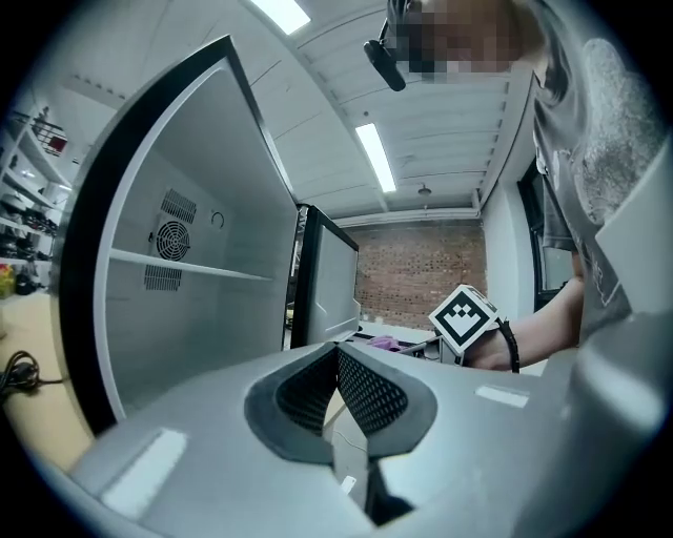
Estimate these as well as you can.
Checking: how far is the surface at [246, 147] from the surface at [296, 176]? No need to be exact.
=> Approximately 2.8 m
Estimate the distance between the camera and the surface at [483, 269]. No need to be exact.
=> Approximately 2.3 m
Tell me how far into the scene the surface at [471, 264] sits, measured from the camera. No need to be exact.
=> Approximately 2.4 m
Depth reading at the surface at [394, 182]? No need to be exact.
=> Approximately 2.0 m
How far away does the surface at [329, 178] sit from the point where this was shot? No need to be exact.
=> Approximately 2.5 m
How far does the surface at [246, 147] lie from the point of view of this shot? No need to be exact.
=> Approximately 0.2 m
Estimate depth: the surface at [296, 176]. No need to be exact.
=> Approximately 2.5 m
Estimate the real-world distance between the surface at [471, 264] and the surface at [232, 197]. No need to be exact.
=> Approximately 3.5 m
